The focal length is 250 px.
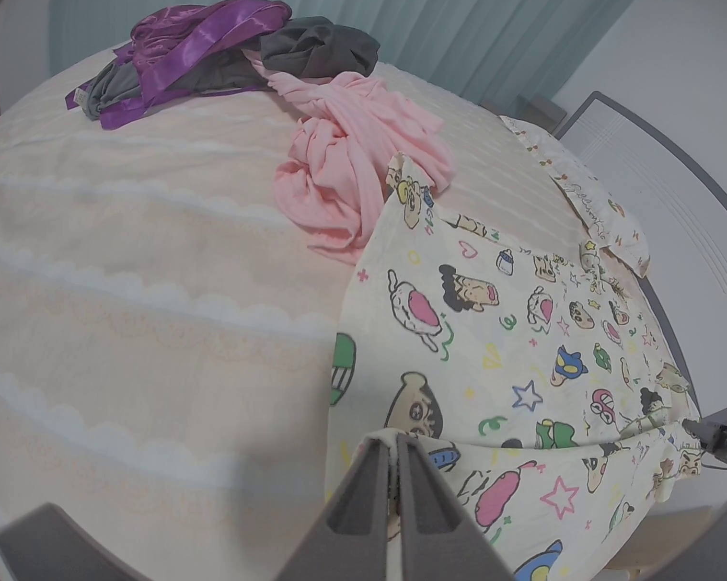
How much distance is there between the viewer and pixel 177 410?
3.60 inches

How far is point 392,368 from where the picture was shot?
130 mm

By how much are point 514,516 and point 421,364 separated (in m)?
0.10

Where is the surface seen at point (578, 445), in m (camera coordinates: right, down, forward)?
(0.164, 0.118, 0.127)

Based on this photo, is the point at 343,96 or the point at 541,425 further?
the point at 343,96

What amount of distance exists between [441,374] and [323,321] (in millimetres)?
77

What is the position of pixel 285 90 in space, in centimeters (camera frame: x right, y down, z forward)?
(-9.5, -23.2, 24.2)

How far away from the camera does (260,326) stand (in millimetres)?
128

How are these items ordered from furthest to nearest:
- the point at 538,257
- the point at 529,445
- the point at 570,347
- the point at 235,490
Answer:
1. the point at 538,257
2. the point at 570,347
3. the point at 529,445
4. the point at 235,490

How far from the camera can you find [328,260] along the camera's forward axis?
0.546ft

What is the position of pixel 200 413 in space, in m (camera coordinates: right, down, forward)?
(-0.075, 0.054, 0.095)

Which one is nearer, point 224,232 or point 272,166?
point 224,232

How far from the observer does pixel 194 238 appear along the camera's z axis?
14.2 cm

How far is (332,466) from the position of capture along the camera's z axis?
0.10 meters

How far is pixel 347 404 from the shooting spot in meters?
0.11

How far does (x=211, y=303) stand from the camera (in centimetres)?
12.5

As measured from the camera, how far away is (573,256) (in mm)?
329

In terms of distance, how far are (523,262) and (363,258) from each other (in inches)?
8.05

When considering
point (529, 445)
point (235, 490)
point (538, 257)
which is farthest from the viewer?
point (538, 257)

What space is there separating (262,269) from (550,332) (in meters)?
0.24

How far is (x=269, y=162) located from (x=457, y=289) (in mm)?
193

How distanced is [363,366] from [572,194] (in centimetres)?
76.3

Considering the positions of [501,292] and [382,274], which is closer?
[382,274]
